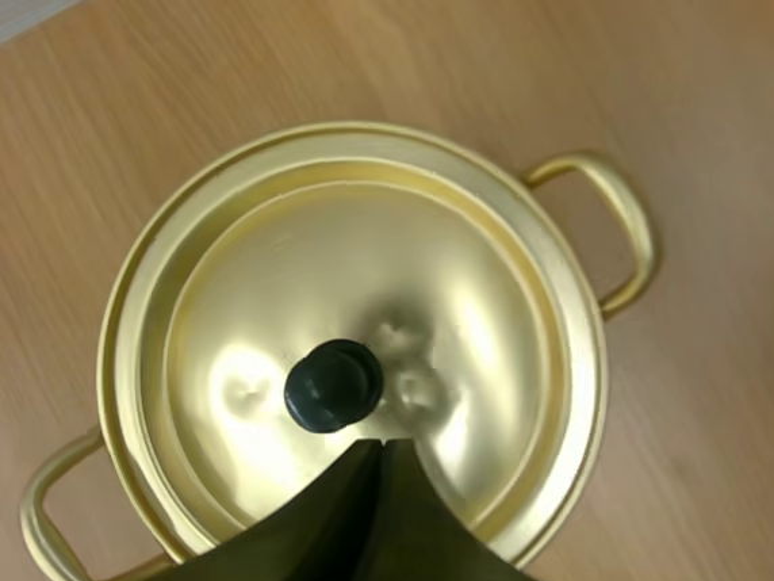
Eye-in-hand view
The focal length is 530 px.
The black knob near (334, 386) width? Approx. 3.1 cm
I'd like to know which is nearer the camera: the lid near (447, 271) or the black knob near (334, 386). The black knob
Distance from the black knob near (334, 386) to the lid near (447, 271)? Approx. 5.5 cm
